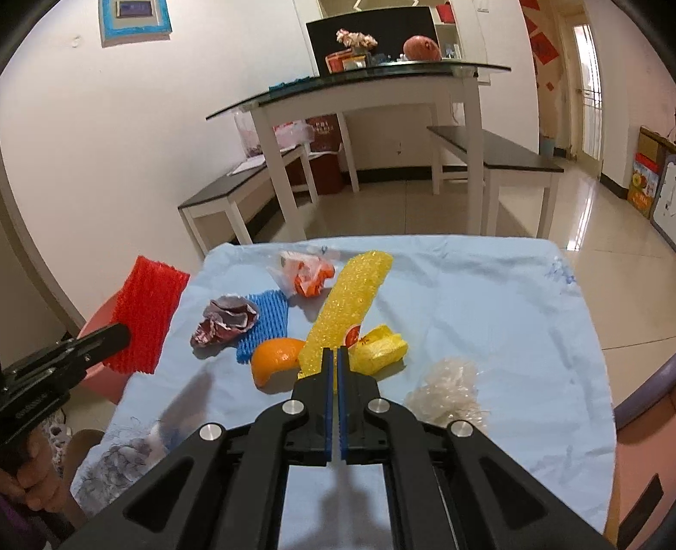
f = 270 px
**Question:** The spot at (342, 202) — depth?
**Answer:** 1.724 metres.

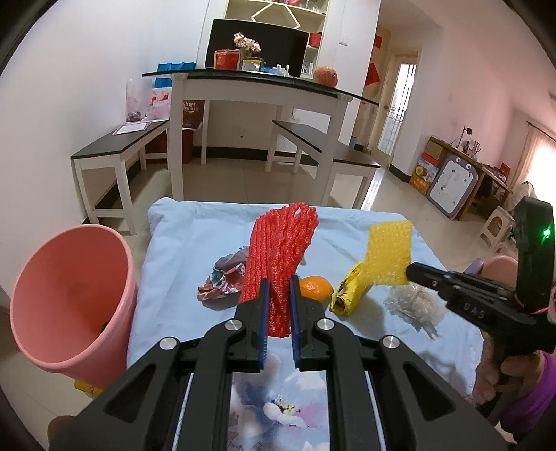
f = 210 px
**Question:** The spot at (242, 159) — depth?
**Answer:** 1.901 metres.

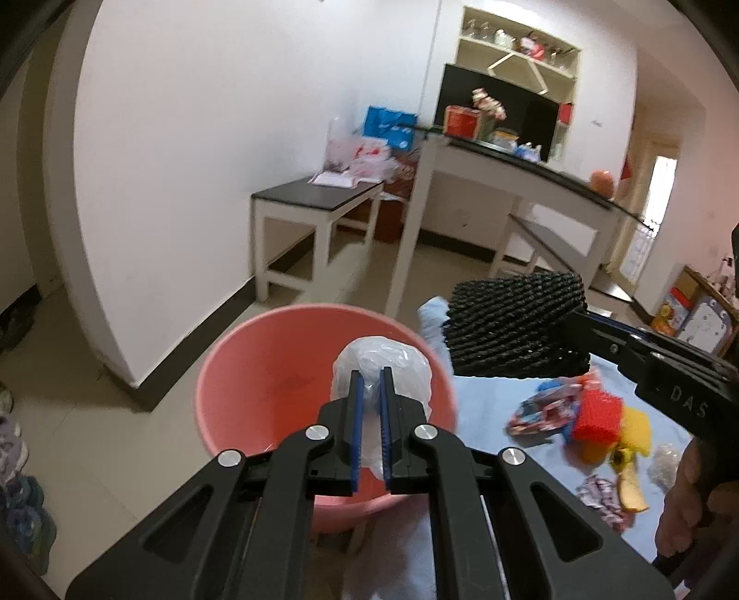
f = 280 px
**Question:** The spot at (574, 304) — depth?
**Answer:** 0.146 metres.

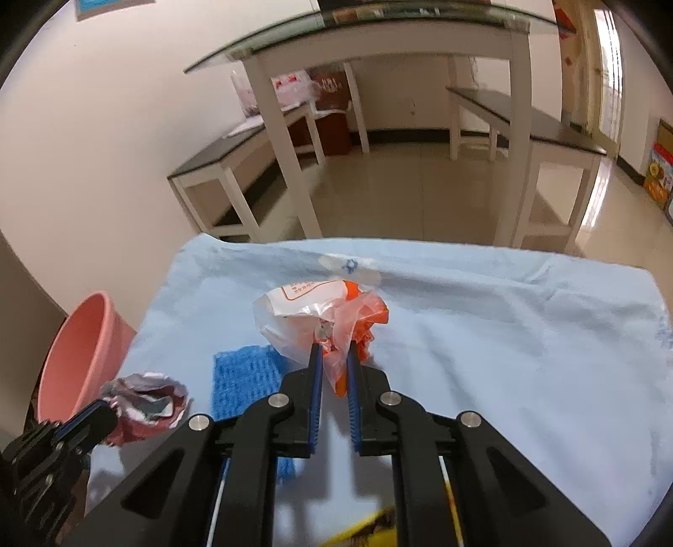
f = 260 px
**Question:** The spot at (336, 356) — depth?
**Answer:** 0.124 metres.

